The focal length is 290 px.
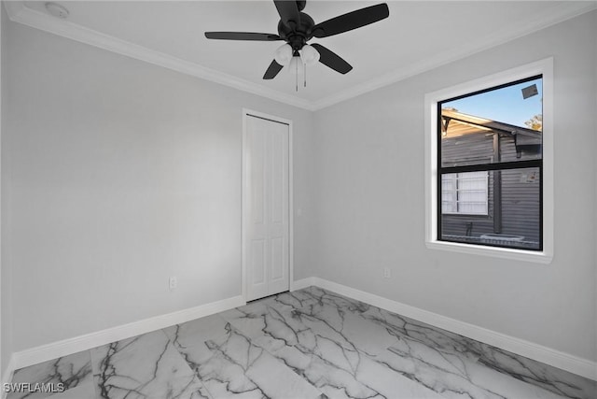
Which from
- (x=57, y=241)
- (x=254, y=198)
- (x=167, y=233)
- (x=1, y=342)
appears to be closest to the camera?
(x=1, y=342)

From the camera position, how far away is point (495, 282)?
2.52 m

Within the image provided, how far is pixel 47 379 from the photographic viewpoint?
2.05 metres

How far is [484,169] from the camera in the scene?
269 centimetres

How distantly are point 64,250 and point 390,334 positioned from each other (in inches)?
113

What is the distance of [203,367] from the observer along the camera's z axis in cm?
220

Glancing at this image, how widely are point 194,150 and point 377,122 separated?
207cm

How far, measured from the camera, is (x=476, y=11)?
7.22 feet

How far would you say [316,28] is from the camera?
192 centimetres

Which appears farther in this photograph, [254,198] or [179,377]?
[254,198]

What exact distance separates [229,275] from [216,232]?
20.5 inches

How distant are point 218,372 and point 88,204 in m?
1.73

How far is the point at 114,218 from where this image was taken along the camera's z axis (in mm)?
2600

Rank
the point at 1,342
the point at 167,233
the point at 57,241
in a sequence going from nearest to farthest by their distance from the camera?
the point at 1,342 < the point at 57,241 < the point at 167,233

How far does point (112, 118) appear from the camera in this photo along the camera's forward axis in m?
2.60

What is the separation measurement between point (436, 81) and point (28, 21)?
11.4ft

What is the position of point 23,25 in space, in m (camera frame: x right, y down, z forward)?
(-2.06, -1.30, 2.22)

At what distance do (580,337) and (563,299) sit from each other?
0.26 metres

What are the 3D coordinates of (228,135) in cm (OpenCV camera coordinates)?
(-80, -73, 336)

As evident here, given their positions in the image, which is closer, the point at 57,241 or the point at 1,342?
the point at 1,342

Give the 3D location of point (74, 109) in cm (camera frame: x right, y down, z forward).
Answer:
(-184, -74, 242)

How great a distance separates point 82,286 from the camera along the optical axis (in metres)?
2.45

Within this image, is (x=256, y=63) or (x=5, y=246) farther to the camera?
(x=256, y=63)
